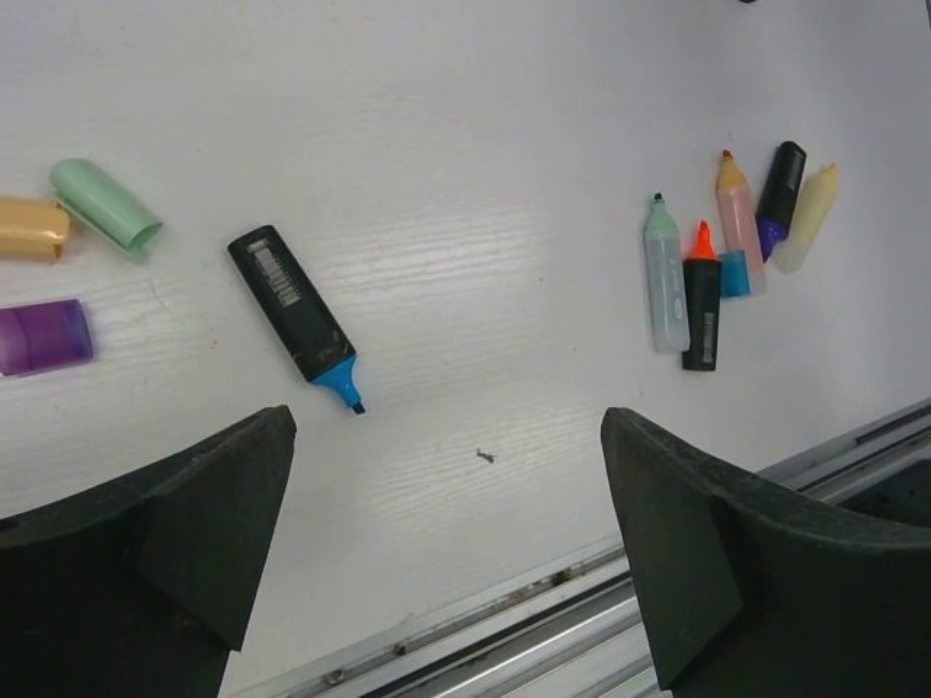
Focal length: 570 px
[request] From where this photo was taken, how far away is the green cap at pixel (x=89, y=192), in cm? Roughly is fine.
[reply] 23
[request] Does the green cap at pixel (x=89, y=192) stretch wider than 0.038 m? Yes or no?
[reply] No.
